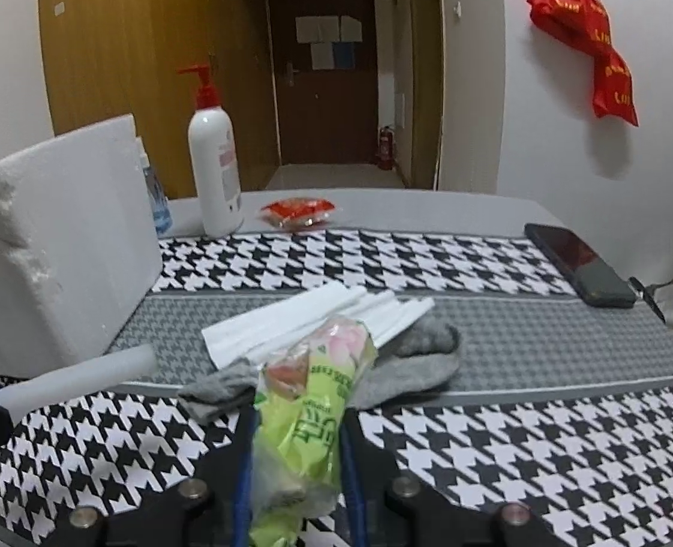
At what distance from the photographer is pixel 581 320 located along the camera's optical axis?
270mm

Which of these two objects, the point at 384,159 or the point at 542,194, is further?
the point at 384,159

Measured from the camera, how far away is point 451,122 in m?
1.756

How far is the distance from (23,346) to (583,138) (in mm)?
1631

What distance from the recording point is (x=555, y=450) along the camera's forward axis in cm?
16.5

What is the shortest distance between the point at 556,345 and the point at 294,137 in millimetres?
3822

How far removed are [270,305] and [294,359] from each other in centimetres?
15.5

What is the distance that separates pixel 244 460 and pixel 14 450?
0.666ft

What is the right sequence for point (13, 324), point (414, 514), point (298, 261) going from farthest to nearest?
point (298, 261), point (13, 324), point (414, 514)

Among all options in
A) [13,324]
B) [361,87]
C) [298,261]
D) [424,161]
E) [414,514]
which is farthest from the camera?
[361,87]

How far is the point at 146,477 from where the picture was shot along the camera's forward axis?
0.493 ft

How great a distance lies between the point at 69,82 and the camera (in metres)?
1.123

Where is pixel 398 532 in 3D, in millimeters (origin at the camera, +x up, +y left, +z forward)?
(-54, -15, 64)

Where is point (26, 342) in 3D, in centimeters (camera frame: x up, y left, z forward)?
(-3.9, 20.7, 17.9)

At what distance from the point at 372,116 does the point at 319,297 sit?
3.728 m

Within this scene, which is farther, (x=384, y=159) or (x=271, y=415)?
(x=384, y=159)

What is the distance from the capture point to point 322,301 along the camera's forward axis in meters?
0.265

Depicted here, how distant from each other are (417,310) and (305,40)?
12.535ft

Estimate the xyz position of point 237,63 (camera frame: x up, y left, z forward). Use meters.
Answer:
(1.489, 0.631, 2.197)

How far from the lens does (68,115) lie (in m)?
1.199

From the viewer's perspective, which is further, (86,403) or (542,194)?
(542,194)

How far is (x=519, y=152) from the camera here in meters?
1.193

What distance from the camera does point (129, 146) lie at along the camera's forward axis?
0.265 meters
